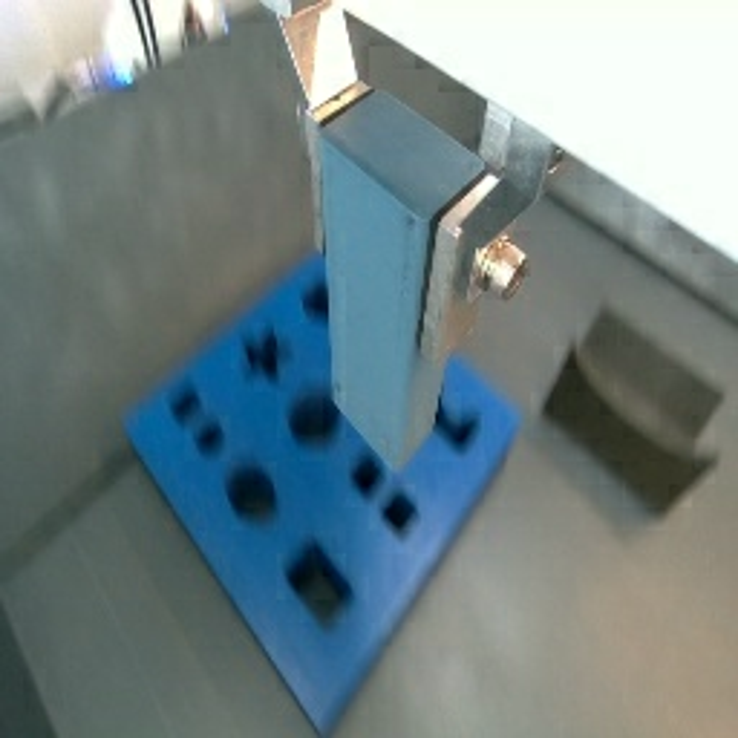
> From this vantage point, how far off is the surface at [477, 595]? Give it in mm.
353 mm
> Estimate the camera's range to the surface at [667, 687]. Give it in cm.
32.6 cm
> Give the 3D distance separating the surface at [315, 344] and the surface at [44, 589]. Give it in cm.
25.6 cm
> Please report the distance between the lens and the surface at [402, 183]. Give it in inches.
4.8 in
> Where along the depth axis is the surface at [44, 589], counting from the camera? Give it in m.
0.345 m
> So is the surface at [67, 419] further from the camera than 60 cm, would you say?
nope
